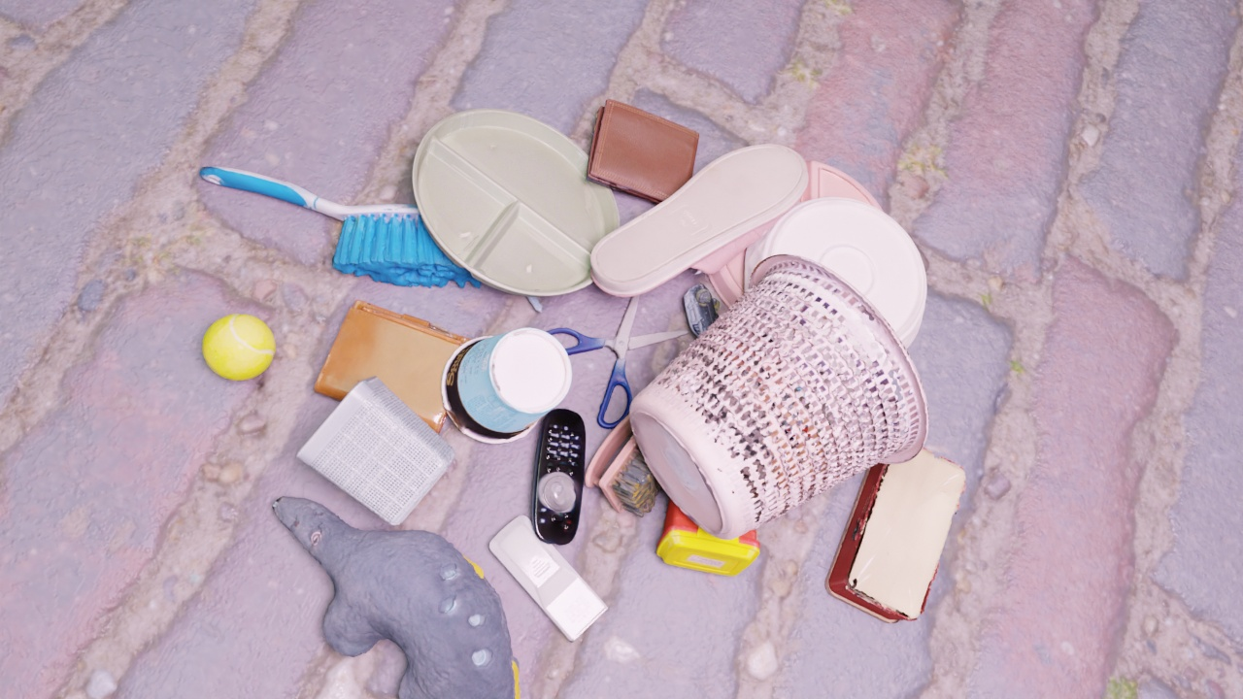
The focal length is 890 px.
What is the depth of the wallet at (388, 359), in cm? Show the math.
Opposite edges: (317, 376), (445, 417)
Physical size across the line of sight ≈ 13.5 cm
Size in the image = √((445 − 317)² + (417 − 376)²) = 134 px
Distance from the camera = focal length × physical size ÷ size in the image = 890 × 13.5 ÷ 134 = 89.7 cm
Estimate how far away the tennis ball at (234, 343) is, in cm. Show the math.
Opposite edges: (201, 347), (276, 347)
Physical size across the line of sight ≈ 7.2 cm
Size in the image = 276 − 201 = 75 px
Distance from the camera = focal length × physical size ÷ size in the image = 890 × 7.2 ÷ 75 = 85.4 cm
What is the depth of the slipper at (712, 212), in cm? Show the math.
Opposite edges: (596, 285), (799, 154)
Physical size across the line of sight ≈ 25.7 cm
Size in the image = √((799 − 596)² + (285 − 154)²) = 242 px
Distance from the camera = focal length × physical size ÷ size in the image = 890 × 25.7 ÷ 242 = 94.5 cm
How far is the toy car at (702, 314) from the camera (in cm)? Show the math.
Opposite edges: (684, 293), (712, 325)
Physical size across the line of sight ≈ 4.5 cm
Size in the image = √((712 − 684)² + (325 − 293)²) = 43 px
Distance from the camera = focal length × physical size ÷ size in the image = 890 × 4.5 ÷ 43 = 93.1 cm
